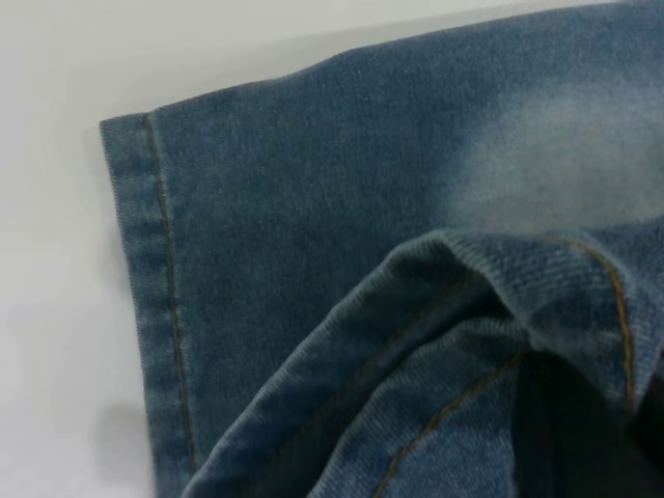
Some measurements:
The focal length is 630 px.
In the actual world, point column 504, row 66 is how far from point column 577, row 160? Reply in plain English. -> Roughly 4.3 centimetres in a straight line.
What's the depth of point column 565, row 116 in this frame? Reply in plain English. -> Its depth is about 23.2 centimetres.
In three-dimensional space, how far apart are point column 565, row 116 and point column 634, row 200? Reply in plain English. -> Roughly 3.9 centimetres.
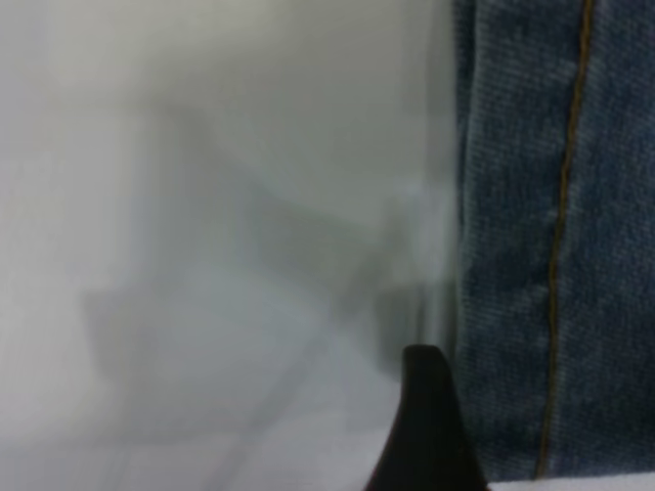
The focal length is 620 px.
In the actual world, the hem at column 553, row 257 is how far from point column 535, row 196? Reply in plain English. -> Roughly 1.3 centimetres in a straight line.
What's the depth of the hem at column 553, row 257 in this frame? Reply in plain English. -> Its depth is about 12.0 centimetres.
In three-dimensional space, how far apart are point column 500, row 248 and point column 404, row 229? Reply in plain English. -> Roughly 1.9 centimetres.
